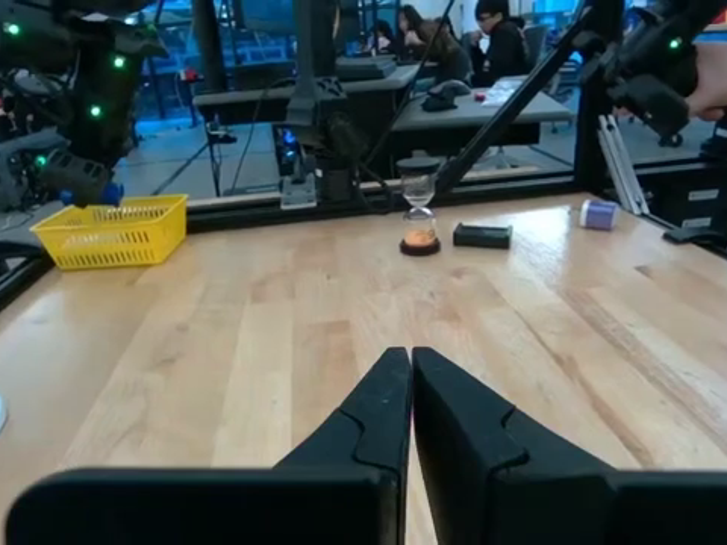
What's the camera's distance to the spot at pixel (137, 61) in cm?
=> 47.9cm
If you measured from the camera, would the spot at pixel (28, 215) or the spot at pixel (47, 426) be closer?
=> the spot at pixel (47, 426)
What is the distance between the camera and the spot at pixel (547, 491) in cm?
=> 4.4cm
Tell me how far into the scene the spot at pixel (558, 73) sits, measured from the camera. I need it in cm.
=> 65.5cm
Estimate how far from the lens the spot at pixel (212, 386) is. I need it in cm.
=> 35.1cm
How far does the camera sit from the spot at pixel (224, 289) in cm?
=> 49.8cm
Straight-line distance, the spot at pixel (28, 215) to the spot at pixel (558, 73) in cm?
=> 376.4cm
